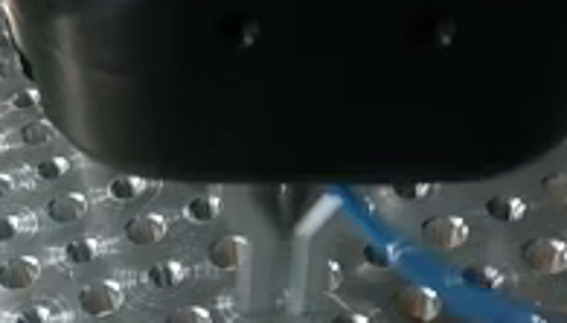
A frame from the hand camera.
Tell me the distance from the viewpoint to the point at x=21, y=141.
21.3cm
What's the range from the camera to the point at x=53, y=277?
18.2cm
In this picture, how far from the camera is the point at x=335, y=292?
17.6cm
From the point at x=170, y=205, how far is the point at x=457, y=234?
6.2cm
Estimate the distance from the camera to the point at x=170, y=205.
19.5cm
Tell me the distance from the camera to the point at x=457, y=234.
18.6cm
